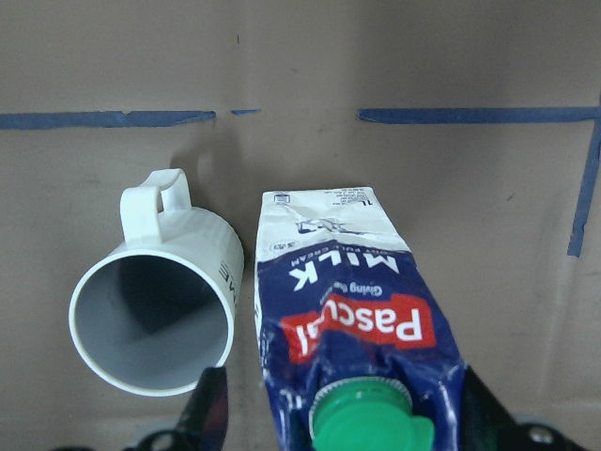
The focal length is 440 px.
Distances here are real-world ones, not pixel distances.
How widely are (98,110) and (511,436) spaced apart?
277 millimetres

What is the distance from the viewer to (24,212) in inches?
11.59

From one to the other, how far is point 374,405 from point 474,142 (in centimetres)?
22.5

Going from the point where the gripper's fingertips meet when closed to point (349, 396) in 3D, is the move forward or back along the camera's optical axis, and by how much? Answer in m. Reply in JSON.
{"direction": "back", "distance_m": 0.038}

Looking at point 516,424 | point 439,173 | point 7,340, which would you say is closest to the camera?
point 516,424

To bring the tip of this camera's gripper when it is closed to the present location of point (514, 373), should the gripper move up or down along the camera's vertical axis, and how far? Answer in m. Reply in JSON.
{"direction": "down", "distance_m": 0.062}

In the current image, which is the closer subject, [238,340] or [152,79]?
[152,79]

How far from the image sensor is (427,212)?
1.013ft

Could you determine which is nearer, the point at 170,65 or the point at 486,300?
the point at 170,65

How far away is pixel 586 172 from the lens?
1.001 feet

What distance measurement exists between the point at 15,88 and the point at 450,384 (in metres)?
0.293

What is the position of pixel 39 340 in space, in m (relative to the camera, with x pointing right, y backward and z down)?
(-0.197, -0.327, 0.086)

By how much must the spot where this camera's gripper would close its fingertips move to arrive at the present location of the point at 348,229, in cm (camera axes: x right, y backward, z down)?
(1.0, -4.4, -5.6)

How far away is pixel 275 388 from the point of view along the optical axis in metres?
0.129

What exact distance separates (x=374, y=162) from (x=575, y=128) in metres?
0.138

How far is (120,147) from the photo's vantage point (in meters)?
0.284

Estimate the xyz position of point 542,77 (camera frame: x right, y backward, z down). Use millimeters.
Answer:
(157, -283, -97)

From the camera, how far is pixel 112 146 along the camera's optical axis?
0.283 metres

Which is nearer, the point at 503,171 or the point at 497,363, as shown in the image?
the point at 503,171

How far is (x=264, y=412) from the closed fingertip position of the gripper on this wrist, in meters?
0.223

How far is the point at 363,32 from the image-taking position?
268 mm

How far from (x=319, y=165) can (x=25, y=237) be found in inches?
8.21

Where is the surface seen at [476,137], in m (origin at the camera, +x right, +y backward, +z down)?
(0.118, -0.293, -0.060)

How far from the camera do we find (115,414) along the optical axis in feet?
1.155

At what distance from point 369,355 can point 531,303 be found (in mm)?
260

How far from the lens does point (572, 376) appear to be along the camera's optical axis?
1.183 ft

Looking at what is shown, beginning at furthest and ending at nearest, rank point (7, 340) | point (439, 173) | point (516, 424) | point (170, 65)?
1. point (7, 340)
2. point (439, 173)
3. point (170, 65)
4. point (516, 424)
